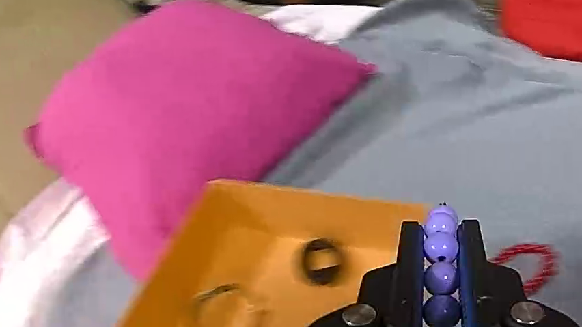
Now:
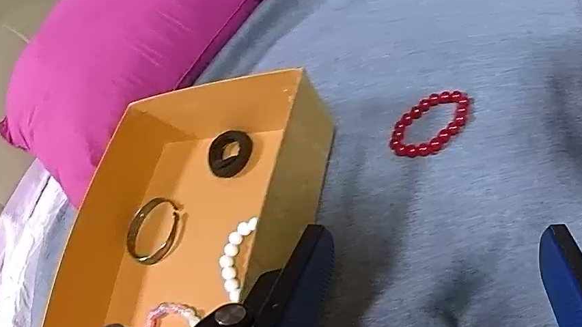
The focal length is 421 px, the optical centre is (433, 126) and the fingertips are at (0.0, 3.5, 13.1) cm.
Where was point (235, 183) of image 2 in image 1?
[326, 293]
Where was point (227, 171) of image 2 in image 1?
[320, 280]
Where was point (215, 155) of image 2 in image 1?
[303, 259]
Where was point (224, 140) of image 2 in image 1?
[313, 246]
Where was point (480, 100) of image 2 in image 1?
[561, 257]
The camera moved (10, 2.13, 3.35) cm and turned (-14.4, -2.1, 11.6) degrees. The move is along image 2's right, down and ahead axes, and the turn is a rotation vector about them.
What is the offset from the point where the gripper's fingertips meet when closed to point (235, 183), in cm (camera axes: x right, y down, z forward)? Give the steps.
In image 1: (326, 293)
Lens distortion: too large to triangulate
Depth by eye ≈ 30.1 cm
Right of the camera ≈ -15.5 cm
Down from the camera ≈ 4.4 cm
Offset = (right, down, depth) − fingertips = (-15.5, 4.4, 30.1) − (0.0, 3.5, 13.1) = (-15.5, 0.9, 17.0) cm
Would the fingertips close on that exact spot? no
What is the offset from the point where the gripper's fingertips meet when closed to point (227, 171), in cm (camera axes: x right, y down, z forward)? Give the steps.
In image 1: (320, 280)
Lens distortion: too large to triangulate
Depth by eye ≈ 30.1 cm
Right of the camera ≈ -16.1 cm
Down from the camera ≈ 3.5 cm
Offset = (right, down, depth) − fingertips = (-16.1, 3.5, 30.1) − (0.0, 3.5, 13.1) = (-16.1, 0.0, 17.0) cm
Would the fingertips close on that exact spot? no
